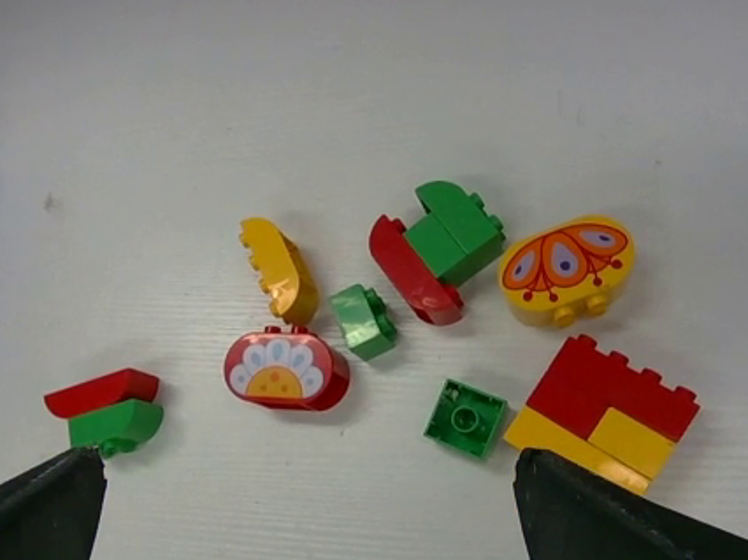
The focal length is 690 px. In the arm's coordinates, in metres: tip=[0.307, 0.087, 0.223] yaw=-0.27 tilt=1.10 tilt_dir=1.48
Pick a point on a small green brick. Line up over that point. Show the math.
Small green brick: at (469, 418)
Going straight down, the gripper lands at: (458, 493)
Offset right in the picture ≈ 0.010 m
Offset up in the picture ≈ 0.037 m
Picture right, in the arm's axes = (cos(yaw), sin(yaw)) = (cos(-0.27), sin(-0.27)) = (0.964, -0.267)
Picture up, in the arm's axes = (-sin(yaw), cos(yaw)) = (0.267, 0.964)
Move = offset right × picture right + offset up × picture up = 0.010 × (0.964, -0.267) + 0.037 × (0.267, 0.964) = (0.020, 0.033) m
Goal = tip + move = (0.307, 0.087) + (0.020, 0.033) = (0.327, 0.120) m
Distance to move = √(0.020² + 0.033²) = 0.039 m
Lined up before the move (within 0.02 m)? 0.039 ≥ 0.02, so no
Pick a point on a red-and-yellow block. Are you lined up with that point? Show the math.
Red-and-yellow block: at (611, 418)
Going straight down, the gripper lands at: (458, 493)
Offset right in the picture ≈ 0.074 m
Offset up in the picture ≈ 0.031 m
Picture right, in the arm's axes = (cos(yaw), sin(yaw)) = (cos(-0.27), sin(-0.27)) = (0.964, -0.267)
Picture up, in the arm's axes = (-sin(yaw), cos(yaw)) = (0.267, 0.964)
Move = offset right × picture right + offset up × picture up = 0.074 × (0.964, -0.267) + 0.031 × (0.267, 0.964) = (0.080, 0.010) m
Goal = tip + move = (0.307, 0.087) + (0.080, 0.010) = (0.387, 0.097) m
Distance to move = √(0.080² + 0.010²) = 0.081 m
Lined up (within 0.02 m)? 0.081 ≥ 0.02, so no
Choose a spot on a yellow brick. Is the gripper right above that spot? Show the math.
Yellow brick: at (278, 269)
Going straight down, the gripper lands at: (458, 493)
Offset right in the picture ≈ -0.086 m
Offset up in the picture ≈ 0.121 m
Picture right, in the arm's axes = (cos(yaw), sin(yaw)) = (cos(-0.27), sin(-0.27)) = (0.964, -0.267)
Picture up, in the arm's axes = (-sin(yaw), cos(yaw)) = (0.267, 0.964)
Move = offset right × picture right + offset up × picture up = -0.086 × (0.964, -0.267) + 0.121 × (0.267, 0.964) = (-0.051, 0.140) m
Goal = tip + move = (0.307, 0.087) + (-0.051, 0.140) = (0.256, 0.227) m
Distance to move = √((-0.051)² + 0.140²) = 0.149 m
Lined up (within 0.02 m)? 0.149 ≥ 0.02, so no
